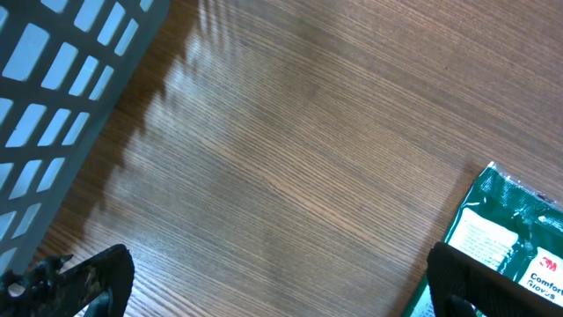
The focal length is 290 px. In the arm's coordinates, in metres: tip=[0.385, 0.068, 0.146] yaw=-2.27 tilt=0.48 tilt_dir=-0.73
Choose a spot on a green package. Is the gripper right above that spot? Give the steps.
Green package: pixel (505, 230)
Where the gripper would land: (278, 200)
Gap right in the image ~ 0.203 m
Gap up in the image ~ -0.024 m
Image right, in the arm's axes = (cos(yaw), sin(yaw)) = (cos(-2.27), sin(-2.27)) = (-0.644, -0.765)
Image up, in the arm's axes = (-sin(yaw), cos(yaw)) = (0.765, -0.644)
Move = gap right * image right + gap up * image up = 0.203 * (-0.644, -0.765) + (-0.024) * (0.765, -0.644) = (-0.149, -0.140) m
Target = tip + move = (0.385, 0.068) + (-0.149, -0.140) = (0.236, -0.072) m
Distance to move = sqrt((-0.149)**2 + (-0.140)**2) = 0.204 m
Lined up (within 0.02 m)? 0.204 >= 0.02, so no
